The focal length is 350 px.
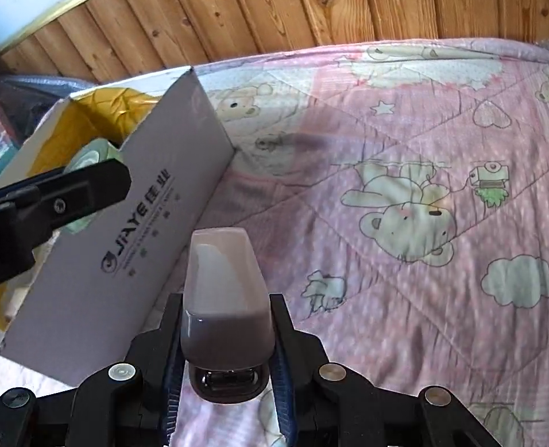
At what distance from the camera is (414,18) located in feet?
1.289

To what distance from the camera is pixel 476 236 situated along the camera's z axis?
25.7 centimetres

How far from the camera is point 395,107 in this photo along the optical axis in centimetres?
37.5

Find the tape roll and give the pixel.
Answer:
(91,159)

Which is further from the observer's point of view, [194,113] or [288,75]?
[288,75]

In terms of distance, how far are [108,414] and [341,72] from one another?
473mm

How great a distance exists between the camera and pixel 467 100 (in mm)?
350

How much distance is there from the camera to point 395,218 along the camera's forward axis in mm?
291

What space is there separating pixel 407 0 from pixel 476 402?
0.446 metres

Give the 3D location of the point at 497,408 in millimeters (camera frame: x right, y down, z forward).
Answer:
(153, 121, 178)

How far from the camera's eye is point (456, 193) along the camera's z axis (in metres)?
0.286

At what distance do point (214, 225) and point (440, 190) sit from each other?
0.716 feet

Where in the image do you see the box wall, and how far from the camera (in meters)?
(135,246), 0.278 meters

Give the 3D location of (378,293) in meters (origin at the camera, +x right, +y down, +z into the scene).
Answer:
(0.080, 0.052, 0.259)

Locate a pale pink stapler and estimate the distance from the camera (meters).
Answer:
(220,274), 0.098 meters

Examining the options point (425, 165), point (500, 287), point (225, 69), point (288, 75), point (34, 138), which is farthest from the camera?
point (225, 69)

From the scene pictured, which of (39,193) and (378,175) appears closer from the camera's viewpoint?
(39,193)

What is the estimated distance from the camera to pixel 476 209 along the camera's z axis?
27.1 cm

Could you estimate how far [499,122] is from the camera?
0.317 m

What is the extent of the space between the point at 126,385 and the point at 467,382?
0.220 meters
